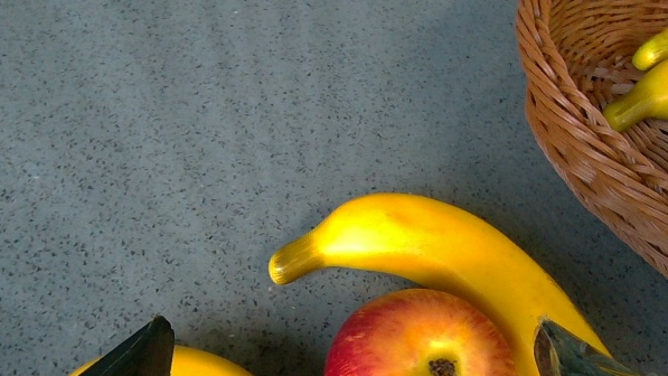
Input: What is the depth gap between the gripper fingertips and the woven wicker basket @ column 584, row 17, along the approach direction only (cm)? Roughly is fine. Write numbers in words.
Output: twenty-four centimetres
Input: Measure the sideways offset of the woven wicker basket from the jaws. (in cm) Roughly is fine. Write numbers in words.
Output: right seventeen centimetres
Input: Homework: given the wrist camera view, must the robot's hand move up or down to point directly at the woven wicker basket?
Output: up
